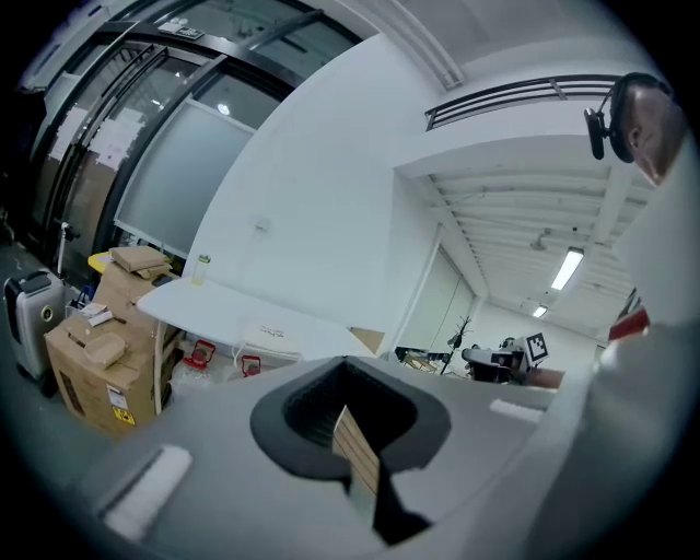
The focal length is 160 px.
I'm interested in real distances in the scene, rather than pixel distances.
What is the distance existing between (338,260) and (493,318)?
17.579 feet

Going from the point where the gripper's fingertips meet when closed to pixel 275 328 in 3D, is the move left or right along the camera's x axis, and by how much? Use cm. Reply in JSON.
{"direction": "left", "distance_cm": 35.0}

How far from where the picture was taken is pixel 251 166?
35.52 inches

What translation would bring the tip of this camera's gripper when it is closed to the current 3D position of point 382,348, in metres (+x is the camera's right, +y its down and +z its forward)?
(0.454, 0.888, 1.914)

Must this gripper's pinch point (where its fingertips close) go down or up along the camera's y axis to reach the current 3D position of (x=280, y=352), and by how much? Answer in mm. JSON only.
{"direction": "down", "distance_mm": 236}

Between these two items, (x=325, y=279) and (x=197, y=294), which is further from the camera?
(x=325, y=279)

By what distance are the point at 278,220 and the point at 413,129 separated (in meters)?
2.010

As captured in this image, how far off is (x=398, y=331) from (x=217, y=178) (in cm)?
259.8

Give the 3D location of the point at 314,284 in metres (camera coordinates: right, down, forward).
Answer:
(-0.269, 0.070, 1.343)

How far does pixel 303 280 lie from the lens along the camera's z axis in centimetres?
128.5

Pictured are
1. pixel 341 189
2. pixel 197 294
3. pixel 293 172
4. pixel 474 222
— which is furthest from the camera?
pixel 474 222

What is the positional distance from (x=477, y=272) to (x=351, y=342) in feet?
11.412

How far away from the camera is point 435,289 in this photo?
8.921 ft

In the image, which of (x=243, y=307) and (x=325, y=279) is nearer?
(x=243, y=307)

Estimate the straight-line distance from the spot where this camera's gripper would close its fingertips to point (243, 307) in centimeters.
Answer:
91.7

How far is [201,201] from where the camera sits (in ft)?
3.353

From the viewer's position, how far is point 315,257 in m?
1.301

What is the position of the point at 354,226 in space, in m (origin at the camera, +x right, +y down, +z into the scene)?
(0.071, -0.443, 1.430)

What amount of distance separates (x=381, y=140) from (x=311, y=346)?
1.901 metres

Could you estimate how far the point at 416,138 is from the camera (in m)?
1.382

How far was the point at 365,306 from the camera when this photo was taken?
1.702m

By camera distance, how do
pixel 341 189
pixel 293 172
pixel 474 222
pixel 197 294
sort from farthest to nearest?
pixel 474 222 → pixel 341 189 → pixel 293 172 → pixel 197 294

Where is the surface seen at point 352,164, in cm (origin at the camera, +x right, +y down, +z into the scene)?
(5.1, -98.6, 128.3)

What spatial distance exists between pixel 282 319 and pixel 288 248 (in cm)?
53.0

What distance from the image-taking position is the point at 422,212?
189.9cm

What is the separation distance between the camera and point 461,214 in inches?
80.50
